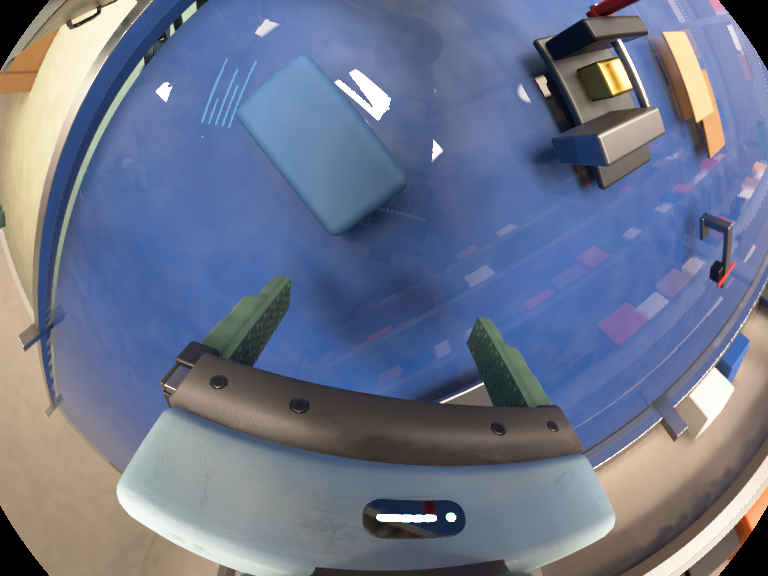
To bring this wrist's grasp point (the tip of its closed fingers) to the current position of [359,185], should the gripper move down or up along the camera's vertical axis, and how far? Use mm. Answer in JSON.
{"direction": "up", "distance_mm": 77}

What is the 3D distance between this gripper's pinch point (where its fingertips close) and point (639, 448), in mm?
1460

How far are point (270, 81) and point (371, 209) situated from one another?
112 millimetres

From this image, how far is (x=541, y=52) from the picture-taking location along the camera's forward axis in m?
0.122

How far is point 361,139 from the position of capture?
0.142 meters

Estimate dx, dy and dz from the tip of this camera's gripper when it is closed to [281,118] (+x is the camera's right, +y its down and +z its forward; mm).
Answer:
(-64, -121, -17)

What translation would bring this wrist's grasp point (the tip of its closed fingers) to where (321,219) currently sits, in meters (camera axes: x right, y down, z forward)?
(-0.040, -0.058, 0.012)

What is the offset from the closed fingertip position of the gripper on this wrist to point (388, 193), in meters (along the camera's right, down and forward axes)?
(0.003, -0.073, 0.005)

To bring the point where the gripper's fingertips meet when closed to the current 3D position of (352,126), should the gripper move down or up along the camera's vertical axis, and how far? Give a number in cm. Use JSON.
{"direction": "up", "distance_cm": 11.1}

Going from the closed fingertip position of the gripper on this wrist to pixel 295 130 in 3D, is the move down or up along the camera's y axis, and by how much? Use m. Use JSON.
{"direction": "up", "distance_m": 0.112}

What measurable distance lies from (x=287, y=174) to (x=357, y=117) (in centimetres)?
5.6

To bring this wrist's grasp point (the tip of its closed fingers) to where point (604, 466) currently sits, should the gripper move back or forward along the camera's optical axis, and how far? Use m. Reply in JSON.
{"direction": "forward", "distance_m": 0.559}

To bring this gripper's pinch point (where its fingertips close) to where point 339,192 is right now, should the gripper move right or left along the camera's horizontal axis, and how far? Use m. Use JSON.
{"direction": "left", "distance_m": 0.028}

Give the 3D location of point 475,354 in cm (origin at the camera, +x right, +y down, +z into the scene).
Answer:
(5.2, 3.8, 14.3)

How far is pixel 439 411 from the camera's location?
0.203 feet

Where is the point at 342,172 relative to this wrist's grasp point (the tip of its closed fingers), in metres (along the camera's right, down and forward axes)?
(-0.025, -0.085, -0.001)

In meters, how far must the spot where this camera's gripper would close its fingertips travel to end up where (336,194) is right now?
0.078

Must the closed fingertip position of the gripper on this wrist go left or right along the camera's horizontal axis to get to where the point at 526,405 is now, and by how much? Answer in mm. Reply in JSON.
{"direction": "right", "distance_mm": 56}

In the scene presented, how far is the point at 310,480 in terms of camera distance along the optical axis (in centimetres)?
3.8

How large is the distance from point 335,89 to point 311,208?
79mm
